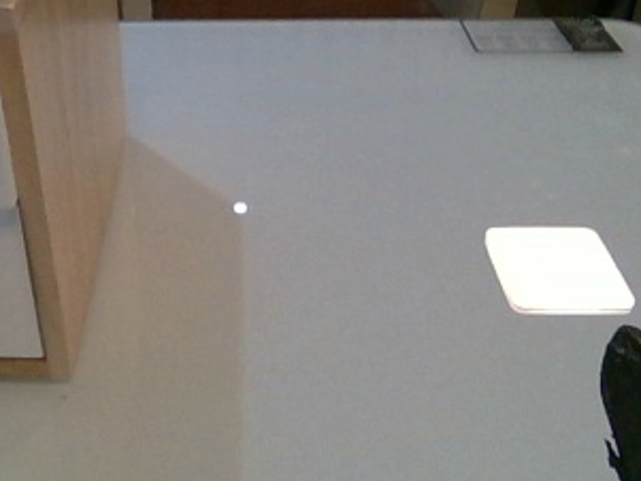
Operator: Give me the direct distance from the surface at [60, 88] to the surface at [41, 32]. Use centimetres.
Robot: 4.4 cm
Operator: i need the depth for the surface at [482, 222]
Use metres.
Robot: 0.608 m
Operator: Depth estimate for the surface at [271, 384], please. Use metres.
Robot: 0.468 m
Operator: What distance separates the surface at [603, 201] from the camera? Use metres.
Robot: 0.643 m
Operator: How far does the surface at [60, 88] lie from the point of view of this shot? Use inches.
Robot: 15.3 in
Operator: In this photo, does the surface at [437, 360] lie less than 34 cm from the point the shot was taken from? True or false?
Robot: False
